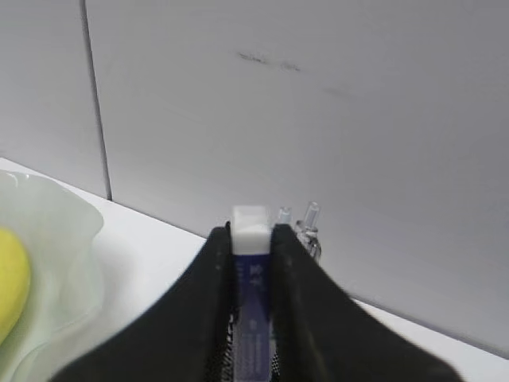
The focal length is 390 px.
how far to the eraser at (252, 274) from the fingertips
roughly 0.9 cm
